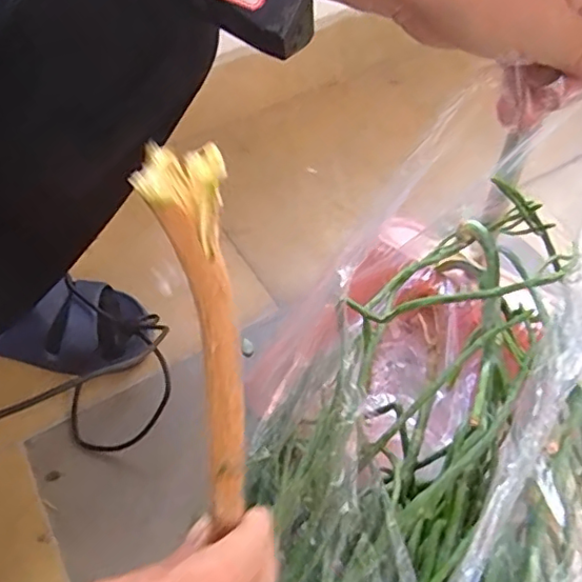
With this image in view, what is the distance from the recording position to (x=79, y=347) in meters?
0.606

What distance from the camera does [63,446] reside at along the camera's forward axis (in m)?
0.587

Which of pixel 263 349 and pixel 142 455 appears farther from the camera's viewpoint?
pixel 263 349

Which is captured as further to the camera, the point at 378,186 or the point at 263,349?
the point at 378,186

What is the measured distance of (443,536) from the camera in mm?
412

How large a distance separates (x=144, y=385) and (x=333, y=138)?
46.4 cm

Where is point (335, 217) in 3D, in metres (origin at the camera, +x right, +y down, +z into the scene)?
(0.057, -0.095, 0.767)

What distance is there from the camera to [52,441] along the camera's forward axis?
1.940 feet

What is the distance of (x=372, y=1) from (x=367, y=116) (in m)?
0.595

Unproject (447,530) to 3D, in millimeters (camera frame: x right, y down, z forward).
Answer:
(108, 166, 412)

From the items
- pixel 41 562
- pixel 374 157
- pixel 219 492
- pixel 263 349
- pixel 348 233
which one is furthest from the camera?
pixel 374 157

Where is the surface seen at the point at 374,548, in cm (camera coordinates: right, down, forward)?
(5.2, 16.3, 37.5)

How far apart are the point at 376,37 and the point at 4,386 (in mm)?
724

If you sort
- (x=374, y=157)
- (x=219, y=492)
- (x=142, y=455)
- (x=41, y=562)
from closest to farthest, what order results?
1. (x=219, y=492)
2. (x=41, y=562)
3. (x=142, y=455)
4. (x=374, y=157)

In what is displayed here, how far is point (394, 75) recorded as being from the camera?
895mm

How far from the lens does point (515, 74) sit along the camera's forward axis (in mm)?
299

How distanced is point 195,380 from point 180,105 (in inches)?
11.53

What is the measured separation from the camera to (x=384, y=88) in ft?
2.931

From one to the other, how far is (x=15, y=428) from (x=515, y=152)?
0.528m

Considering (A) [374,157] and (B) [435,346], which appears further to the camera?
(A) [374,157]

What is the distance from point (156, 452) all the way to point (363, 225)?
364 mm

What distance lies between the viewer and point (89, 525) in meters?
0.546

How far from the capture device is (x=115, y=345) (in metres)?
0.592
